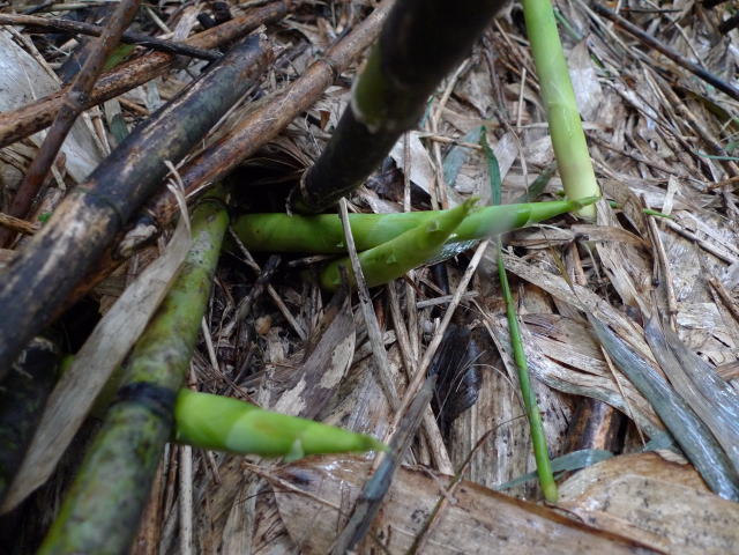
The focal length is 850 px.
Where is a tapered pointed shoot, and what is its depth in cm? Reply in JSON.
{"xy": [258, 429], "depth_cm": 29.0}
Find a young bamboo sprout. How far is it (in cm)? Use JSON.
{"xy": [385, 228], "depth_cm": 41.2}
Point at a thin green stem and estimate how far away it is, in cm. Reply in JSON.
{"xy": [528, 390], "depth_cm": 38.6}
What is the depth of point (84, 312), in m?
0.370
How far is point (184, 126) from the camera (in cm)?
36.6
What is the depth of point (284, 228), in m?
0.421
